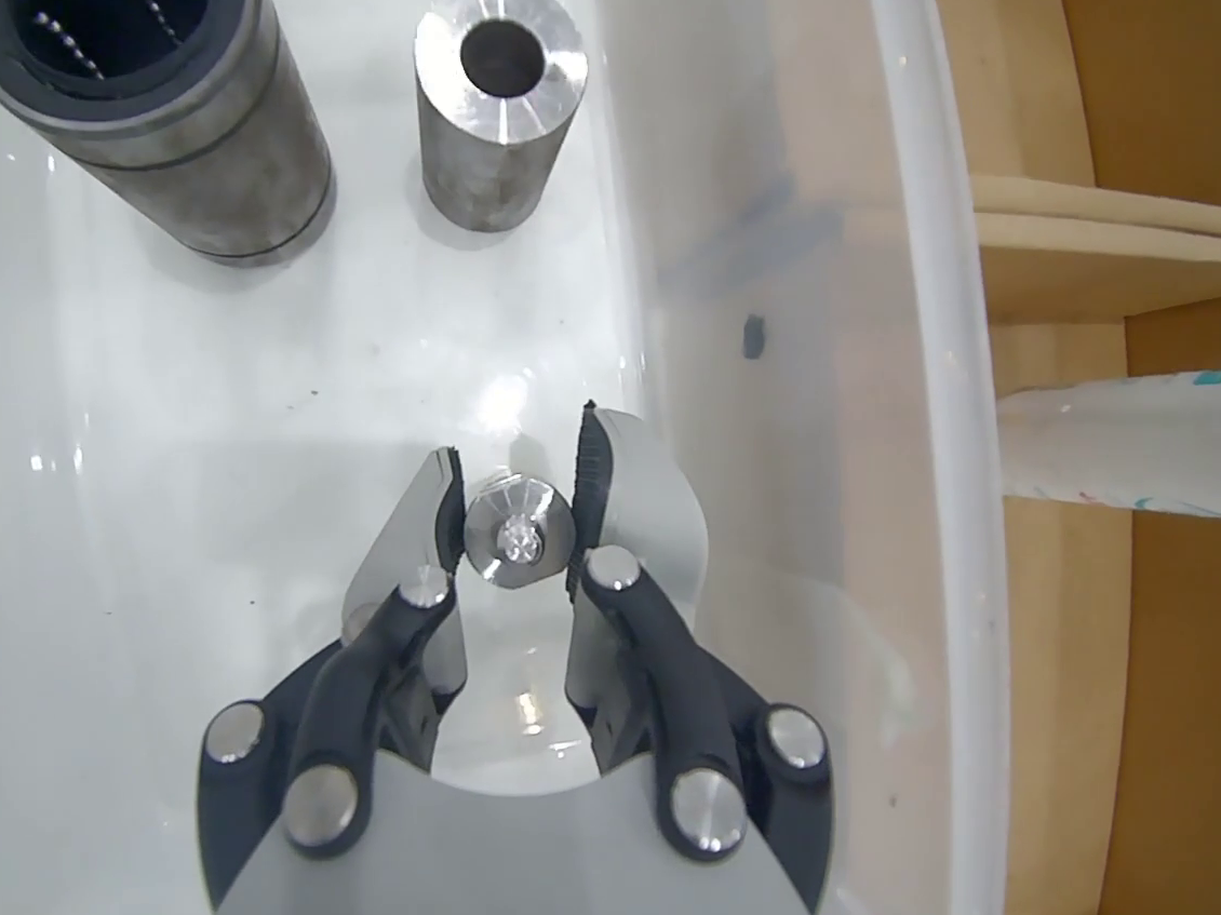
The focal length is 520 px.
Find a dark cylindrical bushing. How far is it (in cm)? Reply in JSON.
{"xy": [125, 30], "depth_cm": 9.7}
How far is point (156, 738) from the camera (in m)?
0.15
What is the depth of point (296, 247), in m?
0.15
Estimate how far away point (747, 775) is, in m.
0.07
